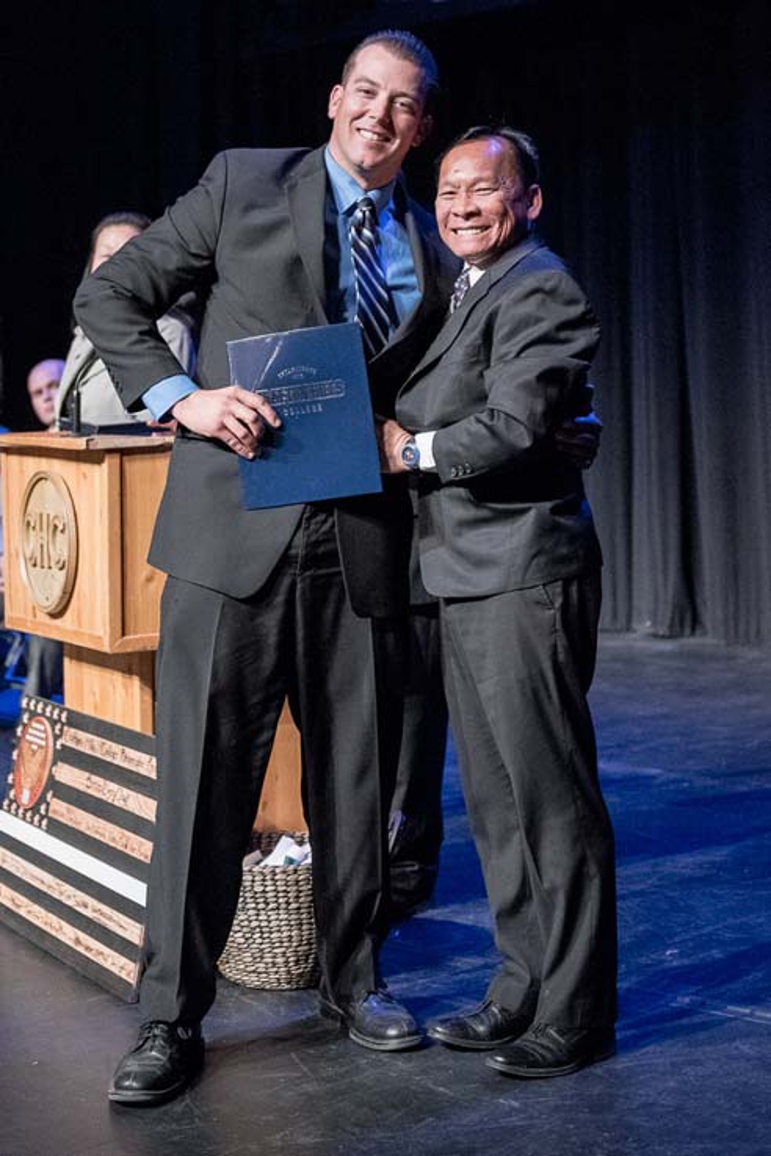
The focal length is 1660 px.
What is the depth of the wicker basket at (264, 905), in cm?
313.9
